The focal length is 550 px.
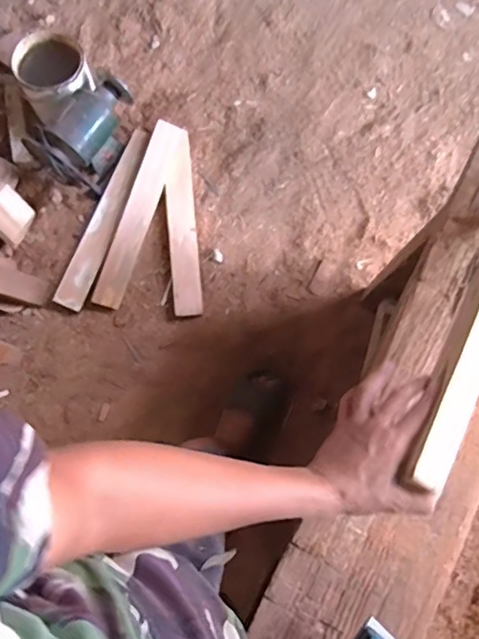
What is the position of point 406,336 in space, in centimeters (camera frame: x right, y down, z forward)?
(22.8, 2.3, 74.4)

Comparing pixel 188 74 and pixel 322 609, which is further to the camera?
pixel 188 74

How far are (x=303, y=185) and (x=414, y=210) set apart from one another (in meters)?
0.308

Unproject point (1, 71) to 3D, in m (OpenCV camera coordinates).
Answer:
(-0.674, -0.704, 1.568)

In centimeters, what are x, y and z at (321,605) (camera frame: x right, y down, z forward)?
(10.1, 35.1, 67.6)

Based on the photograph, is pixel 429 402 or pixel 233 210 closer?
pixel 429 402

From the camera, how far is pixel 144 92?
1532mm

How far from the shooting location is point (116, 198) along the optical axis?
4.693 feet

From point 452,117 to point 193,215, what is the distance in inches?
31.08

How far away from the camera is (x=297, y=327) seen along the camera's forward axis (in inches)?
55.05

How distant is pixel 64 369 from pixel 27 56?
0.803 meters

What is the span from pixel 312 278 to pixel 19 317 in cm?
75.6

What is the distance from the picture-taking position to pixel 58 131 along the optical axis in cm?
131.2

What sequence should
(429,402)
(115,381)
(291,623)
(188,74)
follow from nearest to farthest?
1. (429,402)
2. (291,623)
3. (115,381)
4. (188,74)

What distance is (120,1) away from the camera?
1.594 m

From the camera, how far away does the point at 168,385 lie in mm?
1406

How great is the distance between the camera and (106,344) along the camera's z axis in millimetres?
1412

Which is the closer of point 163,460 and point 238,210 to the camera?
point 163,460

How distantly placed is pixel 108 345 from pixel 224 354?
0.966 feet

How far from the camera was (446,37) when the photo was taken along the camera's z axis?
62.31 inches

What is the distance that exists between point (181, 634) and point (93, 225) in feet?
3.891

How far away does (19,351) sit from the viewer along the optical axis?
4.516 ft

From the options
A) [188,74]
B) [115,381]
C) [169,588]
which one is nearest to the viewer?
[169,588]
